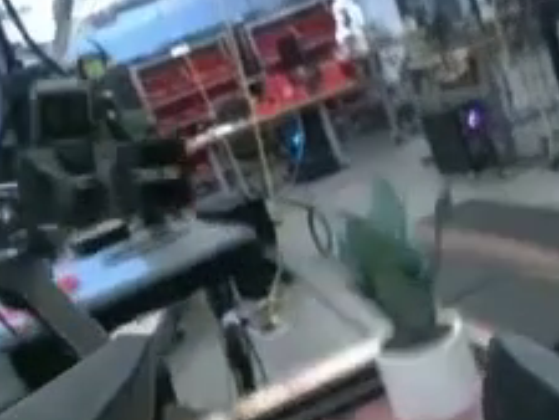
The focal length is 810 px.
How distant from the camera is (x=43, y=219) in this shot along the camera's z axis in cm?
61.7

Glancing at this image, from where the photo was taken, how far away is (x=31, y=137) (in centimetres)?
66.6

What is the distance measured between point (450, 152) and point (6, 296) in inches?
176.00

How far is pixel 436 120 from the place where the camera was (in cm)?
515.4

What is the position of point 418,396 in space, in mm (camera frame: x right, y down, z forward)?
(140, 189, 816)

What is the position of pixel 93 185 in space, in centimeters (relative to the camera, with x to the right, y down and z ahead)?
(-14.6, -1.9, 62.7)

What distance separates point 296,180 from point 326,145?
288 mm

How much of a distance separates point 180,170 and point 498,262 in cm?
357.9

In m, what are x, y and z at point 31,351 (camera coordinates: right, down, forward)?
(-0.420, 0.239, 1.338)

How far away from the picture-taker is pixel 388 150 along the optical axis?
206.40 inches

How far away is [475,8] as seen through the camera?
5.137m

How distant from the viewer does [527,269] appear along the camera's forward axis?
12.738ft

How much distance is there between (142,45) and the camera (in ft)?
16.126

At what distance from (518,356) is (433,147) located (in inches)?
204.23

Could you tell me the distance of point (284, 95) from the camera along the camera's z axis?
5110mm

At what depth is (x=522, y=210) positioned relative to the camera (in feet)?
14.555
